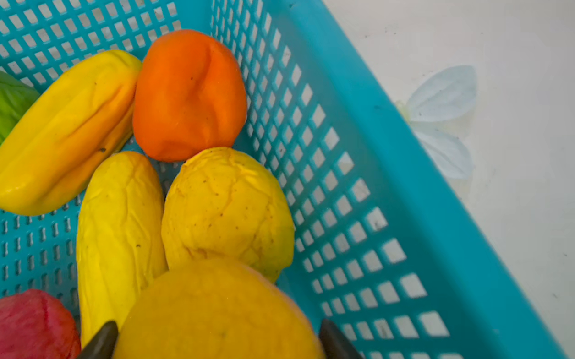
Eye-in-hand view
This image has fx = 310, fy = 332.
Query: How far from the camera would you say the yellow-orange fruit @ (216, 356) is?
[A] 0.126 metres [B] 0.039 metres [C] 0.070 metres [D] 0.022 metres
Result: C
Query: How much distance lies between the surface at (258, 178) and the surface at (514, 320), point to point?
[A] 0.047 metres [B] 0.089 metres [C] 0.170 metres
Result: B
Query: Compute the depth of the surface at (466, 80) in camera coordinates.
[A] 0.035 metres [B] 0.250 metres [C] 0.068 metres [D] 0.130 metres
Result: B
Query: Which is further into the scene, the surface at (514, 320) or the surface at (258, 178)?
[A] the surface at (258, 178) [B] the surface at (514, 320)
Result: A
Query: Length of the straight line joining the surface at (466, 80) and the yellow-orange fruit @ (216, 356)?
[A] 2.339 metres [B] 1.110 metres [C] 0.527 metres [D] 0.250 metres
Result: D
